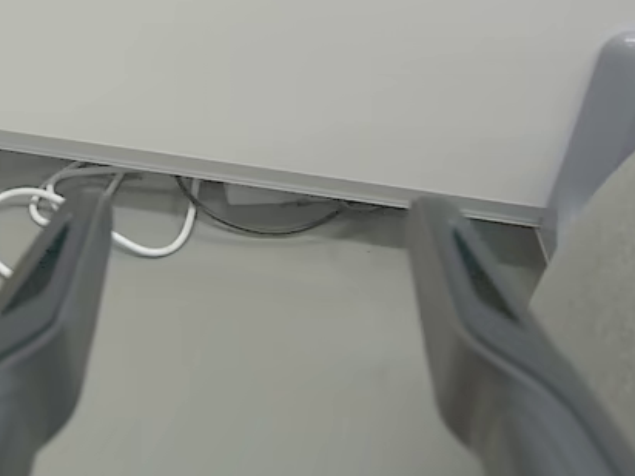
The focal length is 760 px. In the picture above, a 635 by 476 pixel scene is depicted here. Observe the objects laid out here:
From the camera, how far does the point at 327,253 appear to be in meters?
0.696

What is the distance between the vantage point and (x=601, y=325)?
0.276 m

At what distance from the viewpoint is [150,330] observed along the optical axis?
59.6 centimetres

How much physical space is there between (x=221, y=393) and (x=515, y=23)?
0.345 metres

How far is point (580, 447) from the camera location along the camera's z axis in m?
0.071

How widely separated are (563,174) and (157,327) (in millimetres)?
349

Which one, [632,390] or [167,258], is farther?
[167,258]

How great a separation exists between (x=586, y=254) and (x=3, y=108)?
19.94 inches

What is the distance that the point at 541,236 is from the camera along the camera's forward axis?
66.1 centimetres

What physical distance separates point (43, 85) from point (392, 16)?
0.293 metres

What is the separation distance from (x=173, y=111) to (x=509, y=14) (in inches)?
10.82

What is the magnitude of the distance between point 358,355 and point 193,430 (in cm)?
14.6

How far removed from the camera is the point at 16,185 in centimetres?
71.1

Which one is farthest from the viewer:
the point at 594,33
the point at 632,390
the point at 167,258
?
the point at 167,258

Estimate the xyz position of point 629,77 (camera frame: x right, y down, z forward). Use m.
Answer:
(0.228, -0.119, 0.563)

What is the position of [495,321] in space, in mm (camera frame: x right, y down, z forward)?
(19, 9, 84)

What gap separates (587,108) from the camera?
0.585 meters

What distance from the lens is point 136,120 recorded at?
0.626 metres

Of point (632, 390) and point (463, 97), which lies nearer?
point (632, 390)

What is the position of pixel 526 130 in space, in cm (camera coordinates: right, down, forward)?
(16.3, -8.6, 60.5)

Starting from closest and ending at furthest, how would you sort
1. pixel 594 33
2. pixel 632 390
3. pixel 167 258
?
pixel 632 390 < pixel 594 33 < pixel 167 258

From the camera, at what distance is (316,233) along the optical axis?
2.347ft
